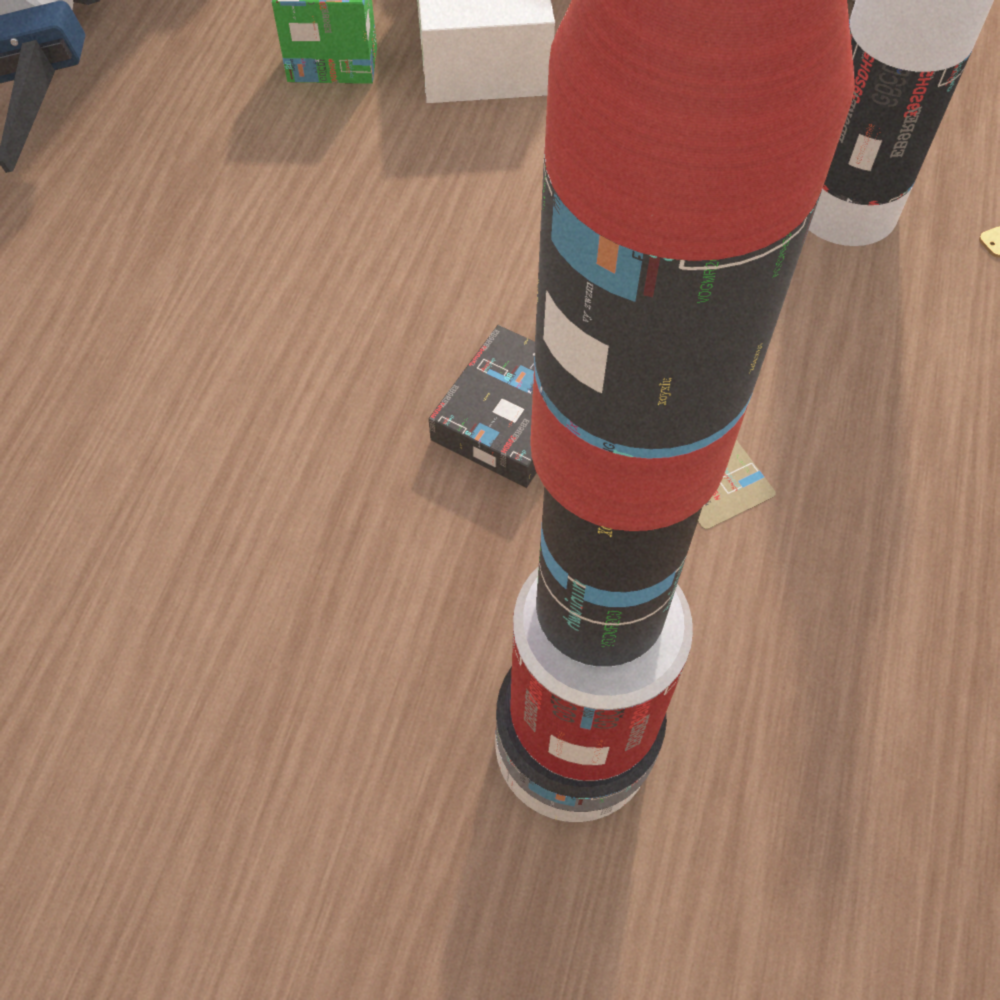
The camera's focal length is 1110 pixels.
farther target (the box at x=492, y=408, the surface at x=127, y=906):
The box at x=492, y=408.
camera proximity the surface at x=943, y=897 vs the surface at x=787, y=191:
The surface at x=787, y=191.
the surface at x=574, y=781-the surface at x=738, y=510 closer to camera:
The surface at x=574, y=781.
Euclidean distance the surface at x=738, y=510 to the box at x=492, y=408:
16.5 cm.
farther from lens, the surface at x=419, y=844 or the surface at x=216, y=346:
The surface at x=216, y=346.
estimated 3D distance, the surface at x=419, y=844 to the surface at x=127, y=906:
15.2 cm.
estimated 3D distance, the surface at x=574, y=781 to the surface at x=216, y=346:
39.4 cm.
